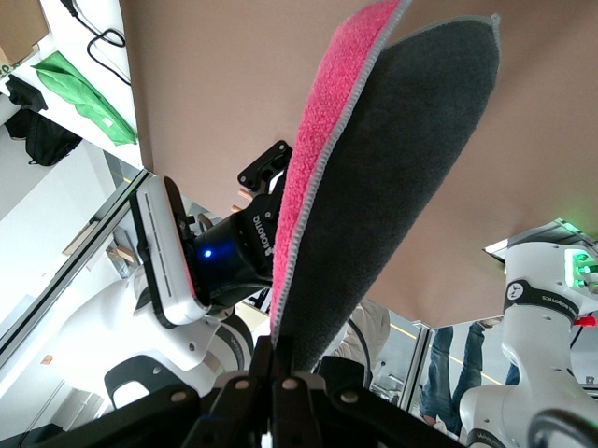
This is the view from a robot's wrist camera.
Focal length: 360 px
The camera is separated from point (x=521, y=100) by 0.53 meters.
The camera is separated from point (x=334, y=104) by 0.16 meters.
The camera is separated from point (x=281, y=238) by 0.16 meters.
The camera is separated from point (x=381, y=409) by 0.10 meters.
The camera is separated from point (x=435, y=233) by 0.87 meters.
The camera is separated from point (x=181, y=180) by 1.21 meters.
